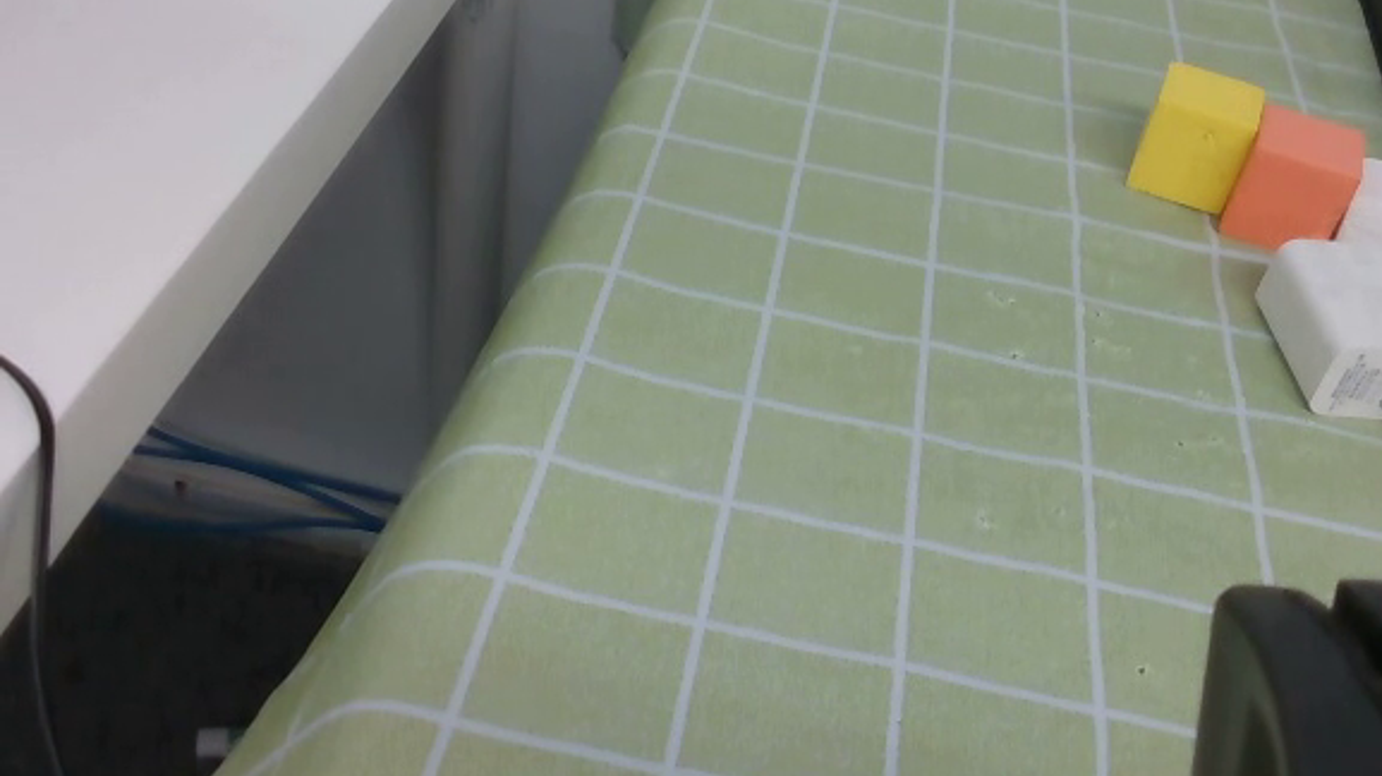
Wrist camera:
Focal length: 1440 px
Does a band rising from the image's bottom edge touch the white charger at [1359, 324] before it touches the yellow toy?

Yes.

To look directly at the white charger, should a person facing the camera head-on turn left or right?

Left.

Should a centred tool travel away from or towards the left side of the frame to grab the white charger?

Away from.

